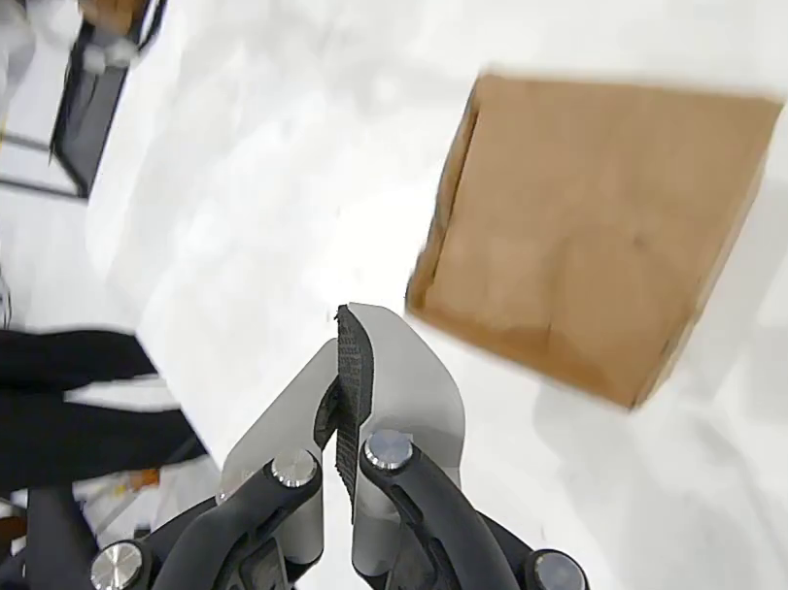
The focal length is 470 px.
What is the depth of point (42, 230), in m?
1.949
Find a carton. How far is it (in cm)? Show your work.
Location: (599, 229)
Opposite edges: (530, 369), (636, 83)
Apparent size = √((636 - 530)² + (369 - 83)²) = 305 px
True size ≈ 8.4 cm
Depth = focal length × true size / apparent size = 470 × 8.4 / 305 = 12.9 cm
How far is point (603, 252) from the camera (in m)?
0.129
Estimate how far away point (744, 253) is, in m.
0.163
